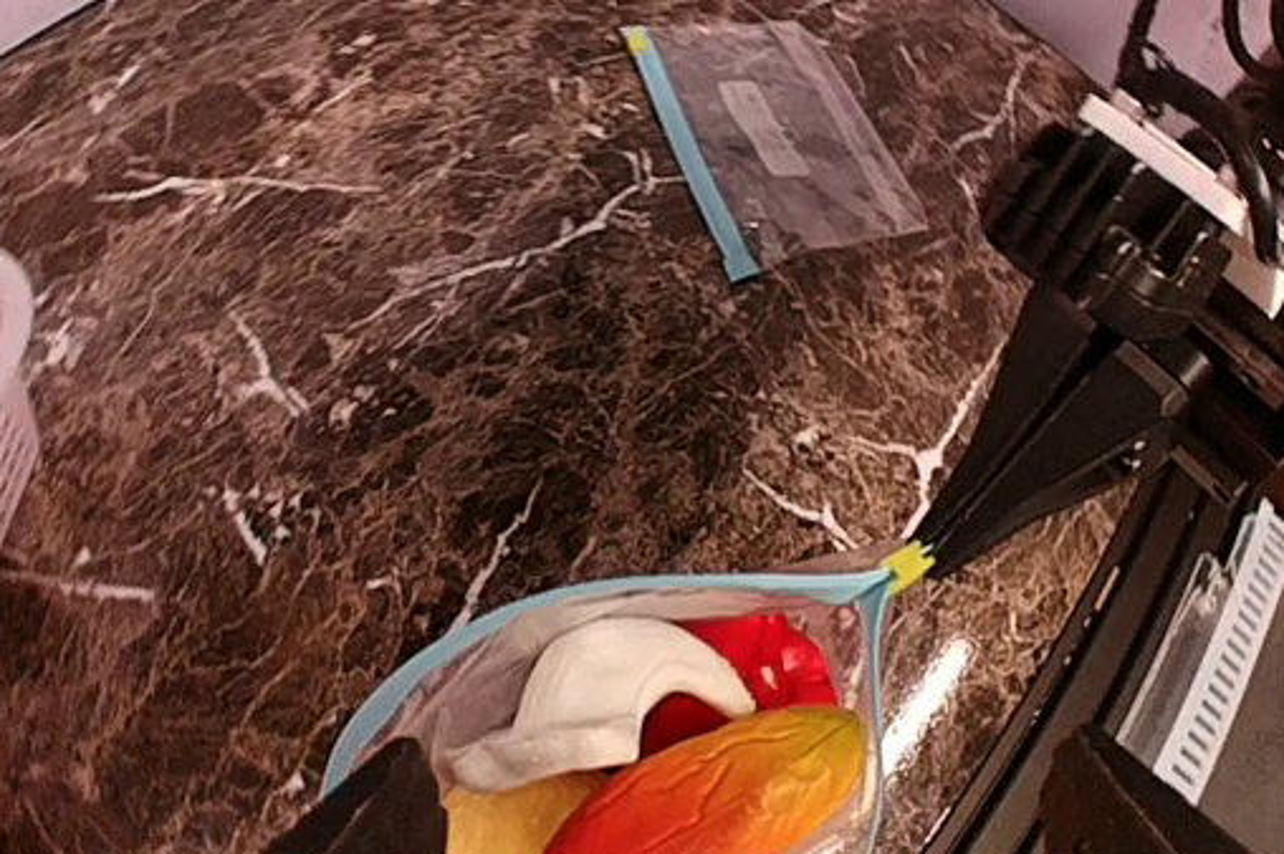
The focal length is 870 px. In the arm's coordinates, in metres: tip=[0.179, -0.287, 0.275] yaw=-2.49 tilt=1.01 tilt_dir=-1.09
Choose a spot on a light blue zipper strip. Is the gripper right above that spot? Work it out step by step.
Light blue zipper strip: at (716, 216)
Spot straight below the gripper: (607, 804)
Error right in the image ≈ 0.058 m
Error up in the image ≈ 0.309 m
Image right, in the arm's axes = (cos(yaw), sin(yaw)) = (cos(-2.49), sin(-2.49)) = (-0.795, -0.606)
Image up, in the arm's axes = (-sin(yaw), cos(yaw)) = (0.606, -0.795)
Move = error right · image right + error up · image up = 0.058 · (-0.795, -0.606) + 0.309 · (0.606, -0.795) = (0.141, -0.281) m
Goal = tip + move = (0.179, -0.287) + (0.141, -0.281) = (0.320, -0.568) m
Length of the move = √(0.141² + (-0.281)²) = 0.314 m
Lined up (within 0.02 m)? 0.314 ≥ 0.02, so no
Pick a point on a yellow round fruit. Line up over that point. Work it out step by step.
Yellow round fruit: at (499, 840)
Spot straight below the gripper: (607, 804)
Error right in the image ≈ -0.030 m
Error up in the image ≈ -0.013 m
Image right, in the arm's axes = (cos(yaw), sin(yaw)) = (cos(-2.49), sin(-2.49)) = (-0.795, -0.606)
Image up, in the arm's axes = (-sin(yaw), cos(yaw)) = (0.606, -0.795)
Move = error right · image right + error up · image up = -0.030 · (-0.795, -0.606) + (-0.013) · (0.606, -0.795) = (0.016, 0.029) m
Goal = tip + move = (0.179, -0.287) + (0.016, 0.029) = (0.195, -0.258) m
Length of the move = √(0.016² + 0.029²) = 0.033 m
Lined up before moving (within 0.02 m)? 0.033 ≥ 0.02, so no
